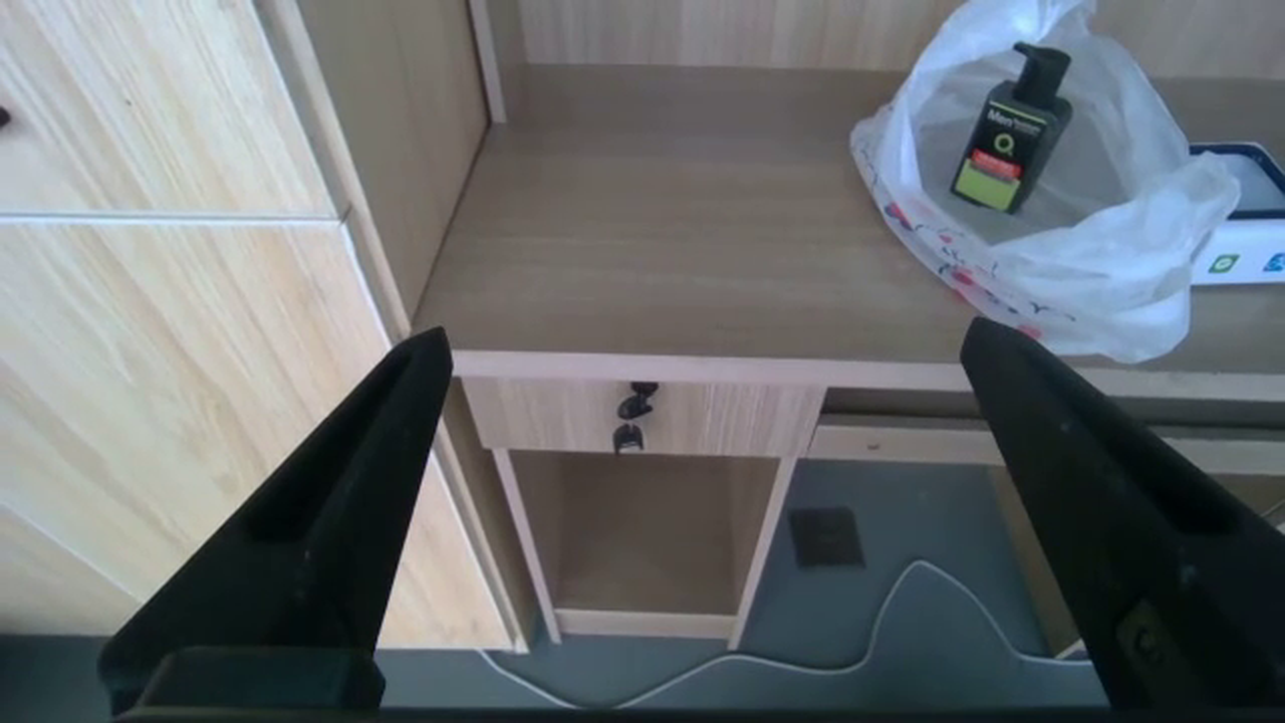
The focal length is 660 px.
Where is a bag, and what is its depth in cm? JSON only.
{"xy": [1073, 270], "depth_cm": 42.4}
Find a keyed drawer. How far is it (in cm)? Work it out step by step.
Position in the image: (729, 420)
Endpoints: (471, 413), (815, 422)
Apparent size = sqrt((815 - 471)^2 + (422 - 413)^2) = 344 px
Actual size ≈ 28.6 cm
Depth = focal length * actual size / apparent size = 660 * 28.6 / 344 = 54.9 cm
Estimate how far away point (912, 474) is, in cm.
117.9
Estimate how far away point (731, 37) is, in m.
0.721
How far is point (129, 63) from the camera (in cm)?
32.3
